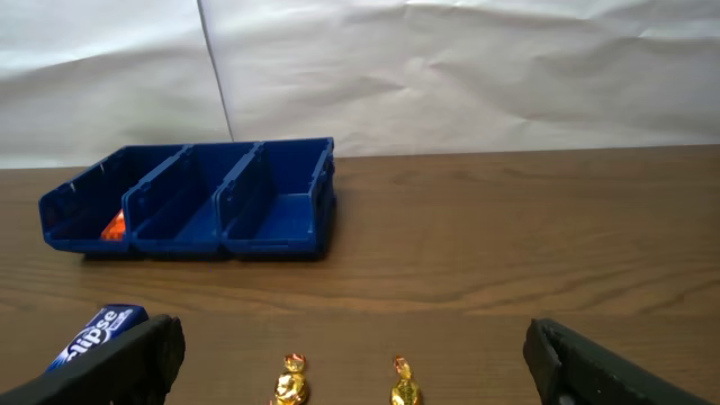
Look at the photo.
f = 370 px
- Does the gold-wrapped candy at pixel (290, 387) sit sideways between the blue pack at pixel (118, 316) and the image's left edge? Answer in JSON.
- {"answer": "no"}
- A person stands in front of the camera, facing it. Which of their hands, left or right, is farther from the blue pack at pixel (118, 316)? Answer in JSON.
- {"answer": "left"}
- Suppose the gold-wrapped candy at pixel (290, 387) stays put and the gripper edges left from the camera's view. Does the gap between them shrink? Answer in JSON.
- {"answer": "yes"}
